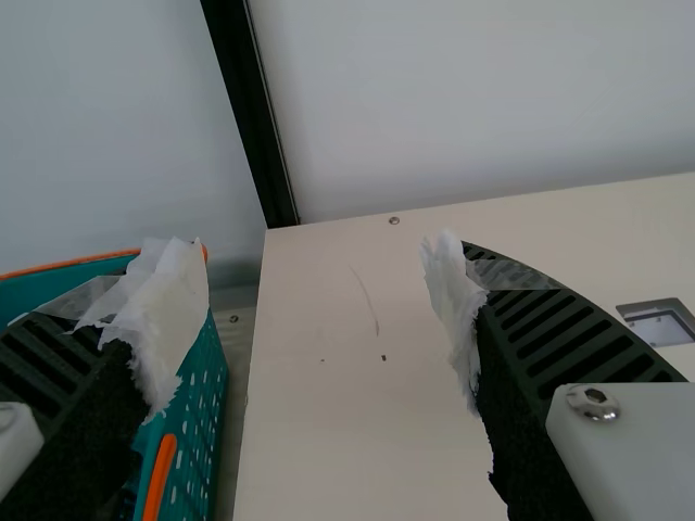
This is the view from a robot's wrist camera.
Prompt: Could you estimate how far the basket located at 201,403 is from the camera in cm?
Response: 43.6 cm

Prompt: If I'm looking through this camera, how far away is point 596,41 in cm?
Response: 49.0 cm

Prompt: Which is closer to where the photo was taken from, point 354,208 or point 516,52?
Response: Point 516,52

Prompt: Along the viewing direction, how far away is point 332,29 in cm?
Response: 46.4 cm

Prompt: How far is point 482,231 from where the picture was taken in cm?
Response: 52.0 cm

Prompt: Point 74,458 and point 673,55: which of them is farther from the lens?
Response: Point 673,55

